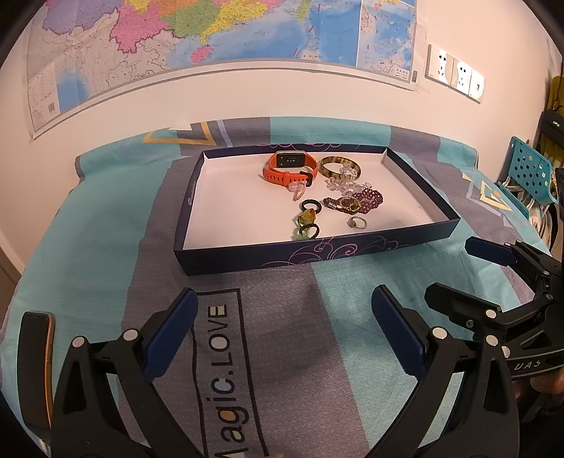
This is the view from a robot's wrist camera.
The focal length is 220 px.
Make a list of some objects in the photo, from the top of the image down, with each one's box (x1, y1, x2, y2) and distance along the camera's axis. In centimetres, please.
dark blue shallow box: [174, 144, 460, 275], 22.2 cm
orange smart watch: [263, 151, 318, 187], 29.1 cm
patterned bangle bracelet: [319, 156, 361, 181], 28.9 cm

